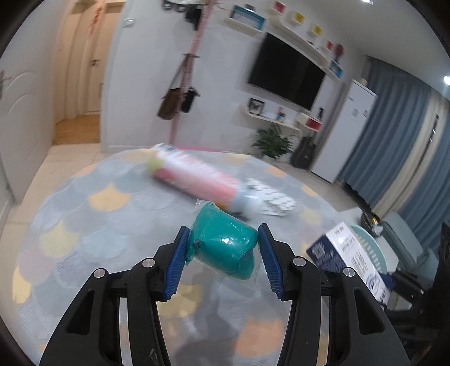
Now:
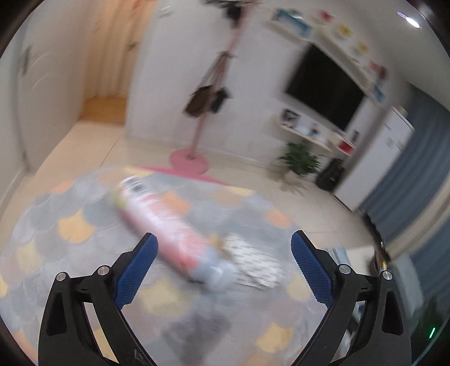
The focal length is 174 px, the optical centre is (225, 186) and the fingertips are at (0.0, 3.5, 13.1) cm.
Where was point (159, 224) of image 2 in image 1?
[199, 169]
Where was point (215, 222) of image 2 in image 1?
[231, 174]
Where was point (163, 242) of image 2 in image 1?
[203, 182]
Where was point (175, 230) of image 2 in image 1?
[212, 171]
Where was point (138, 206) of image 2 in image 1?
[175, 160]
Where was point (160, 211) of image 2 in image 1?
[195, 161]
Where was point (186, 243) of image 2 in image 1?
[224, 178]
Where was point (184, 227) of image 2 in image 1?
[216, 170]
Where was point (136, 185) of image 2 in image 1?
[168, 147]
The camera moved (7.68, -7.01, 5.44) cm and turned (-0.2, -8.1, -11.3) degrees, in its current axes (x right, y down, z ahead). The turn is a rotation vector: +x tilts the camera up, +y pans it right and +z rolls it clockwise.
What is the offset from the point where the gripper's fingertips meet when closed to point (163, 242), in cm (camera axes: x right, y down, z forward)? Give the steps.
Match in image 1: (203, 182)
Lens distortion: too large to triangulate
Depth by eye ~ 17.5 cm
Right of the camera ~ -6.8 cm
Down from the camera ~ 6.1 cm
From the fingertips = (right, down, depth) - fingertips = (-6.8, 6.1, 17.5) - (0.0, 3.5, 13.1) = (-6.8, 2.6, 4.4) cm
Between the fingers? no
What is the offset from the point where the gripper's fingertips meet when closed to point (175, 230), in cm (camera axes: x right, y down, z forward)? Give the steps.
Match in image 1: (212, 171)
Lens distortion: small
With the camera's turn undone = (212, 171) rotated by (0.2, 8.1, 11.3) degrees = (240, 171)
Disparity in x = 240 - 175 = 65 px
Pixels from centre = 240 - 225 = 15 px
Depth = (focal length * move right - pixels from centre * move ahead) / disparity = (174 * 7.68 - 15 * 5.44) / 65 = (1336.32 - 81.6) / 65 = 1254.72 / 65 = 19.3 cm
Right of the camera ~ -5.9 cm
Down from the camera ~ 5.2 cm
From the fingertips = (right, down, depth) - fingertips = (-5.9, 5.2, 19.3) - (0.0, 3.5, 13.1) = (-5.9, 1.7, 6.2) cm
Between the fingers? no
